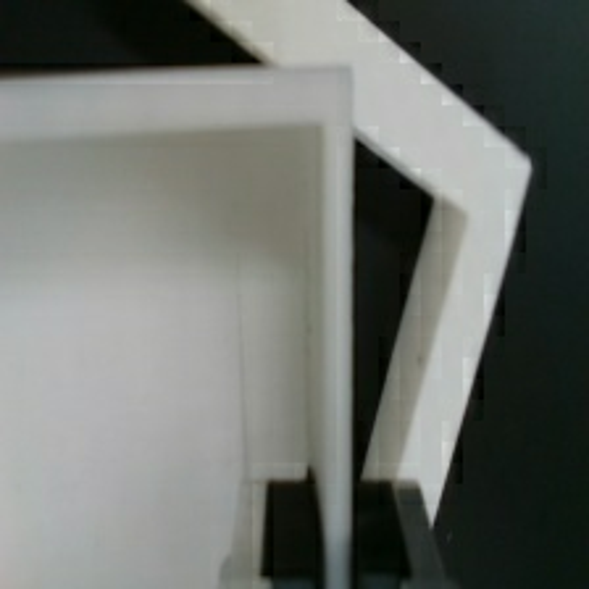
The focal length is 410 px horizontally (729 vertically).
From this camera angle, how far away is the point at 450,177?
0.162 m

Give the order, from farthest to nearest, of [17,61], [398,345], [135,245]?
[398,345] > [17,61] > [135,245]

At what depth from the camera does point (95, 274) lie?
0.430 ft

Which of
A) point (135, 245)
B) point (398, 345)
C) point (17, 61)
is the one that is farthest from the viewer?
point (398, 345)

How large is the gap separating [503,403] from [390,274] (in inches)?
2.81

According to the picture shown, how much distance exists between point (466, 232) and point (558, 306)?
0.074 metres

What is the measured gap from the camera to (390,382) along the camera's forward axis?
195 millimetres

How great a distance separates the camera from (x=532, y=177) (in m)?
0.193

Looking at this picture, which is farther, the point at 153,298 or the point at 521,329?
the point at 521,329

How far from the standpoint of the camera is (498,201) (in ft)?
0.543

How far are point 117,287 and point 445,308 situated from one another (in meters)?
0.123

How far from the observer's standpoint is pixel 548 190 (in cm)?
19.5

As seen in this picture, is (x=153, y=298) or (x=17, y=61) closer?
(x=153, y=298)

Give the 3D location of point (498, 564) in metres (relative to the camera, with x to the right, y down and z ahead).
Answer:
(0.105, 0.081, 0.219)

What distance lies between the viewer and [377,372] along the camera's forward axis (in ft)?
0.643

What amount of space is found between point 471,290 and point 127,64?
0.146m

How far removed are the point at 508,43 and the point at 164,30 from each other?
0.480ft

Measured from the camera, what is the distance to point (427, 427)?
17.2cm

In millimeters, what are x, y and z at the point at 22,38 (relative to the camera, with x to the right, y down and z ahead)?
(-104, -53, 157)

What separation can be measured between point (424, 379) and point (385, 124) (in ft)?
0.199

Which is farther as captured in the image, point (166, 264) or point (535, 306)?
point (535, 306)

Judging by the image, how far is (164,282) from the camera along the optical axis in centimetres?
13.3

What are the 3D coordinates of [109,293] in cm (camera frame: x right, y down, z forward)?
(-6.0, 0.1, 13.2)
